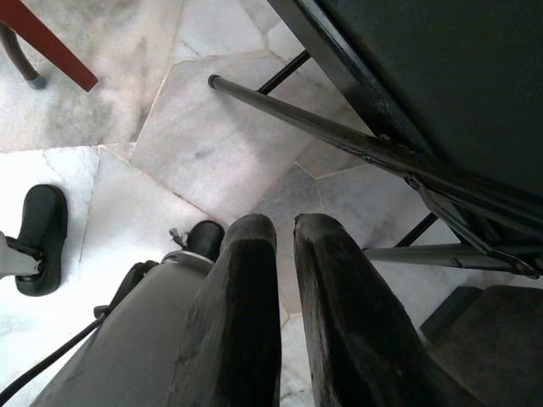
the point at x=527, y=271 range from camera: 0.223 m
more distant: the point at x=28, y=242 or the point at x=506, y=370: the point at x=28, y=242
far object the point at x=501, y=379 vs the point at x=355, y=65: the point at x=501, y=379
